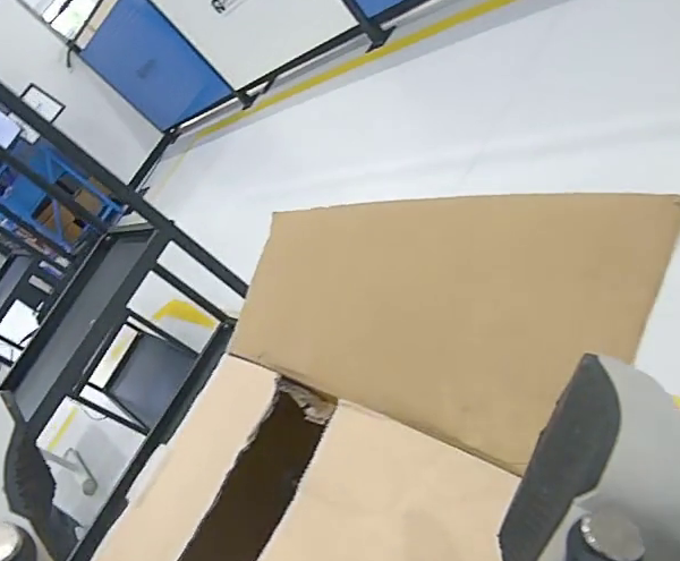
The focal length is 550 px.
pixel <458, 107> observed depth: 2.06 m
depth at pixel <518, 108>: 1.81 m
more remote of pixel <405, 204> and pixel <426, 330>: pixel <405, 204>
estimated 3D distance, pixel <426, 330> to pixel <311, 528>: 0.11 m
